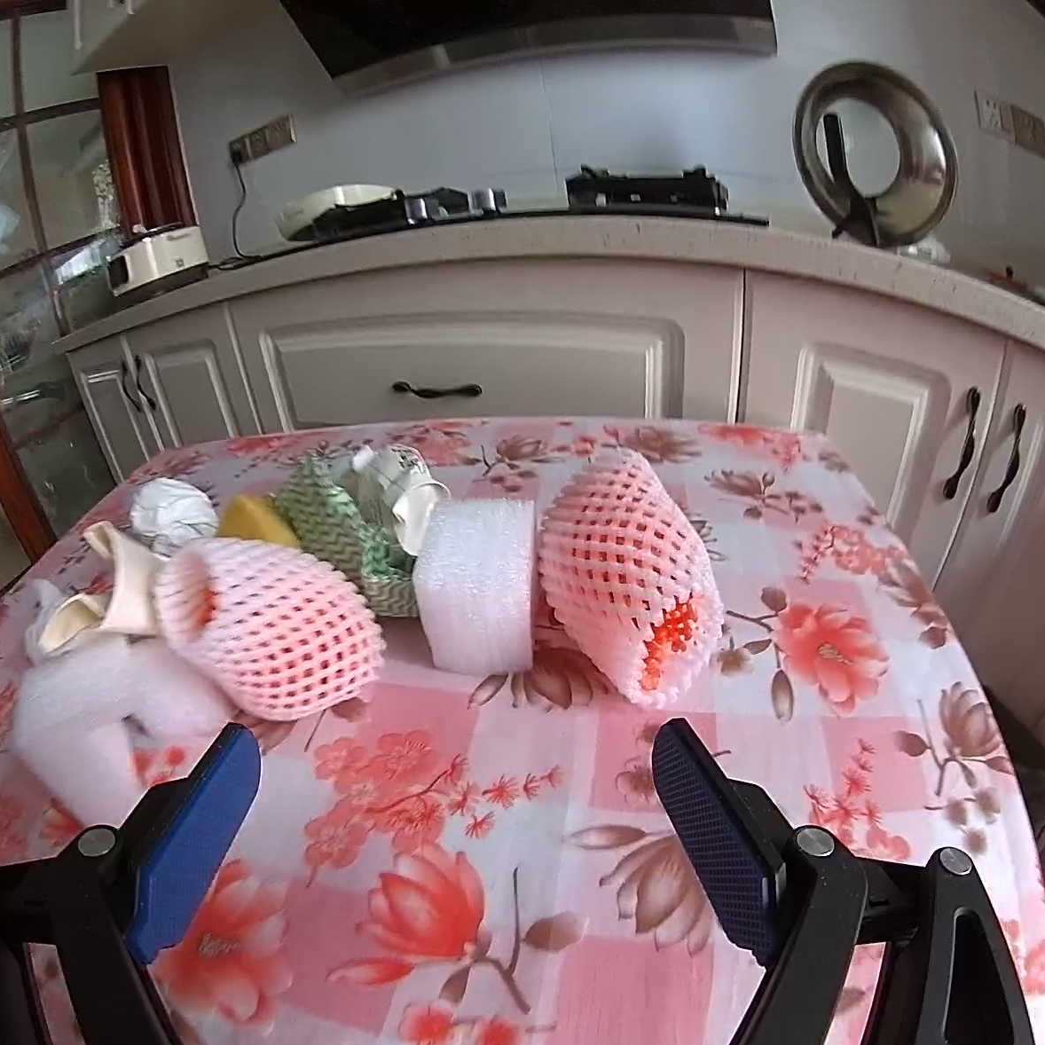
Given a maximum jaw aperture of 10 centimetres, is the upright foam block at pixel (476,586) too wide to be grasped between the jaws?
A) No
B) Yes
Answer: A
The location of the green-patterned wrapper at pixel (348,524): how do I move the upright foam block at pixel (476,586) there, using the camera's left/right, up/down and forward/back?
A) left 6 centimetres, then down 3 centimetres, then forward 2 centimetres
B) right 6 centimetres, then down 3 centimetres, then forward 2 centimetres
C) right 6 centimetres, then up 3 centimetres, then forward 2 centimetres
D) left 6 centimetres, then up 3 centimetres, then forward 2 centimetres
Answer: D
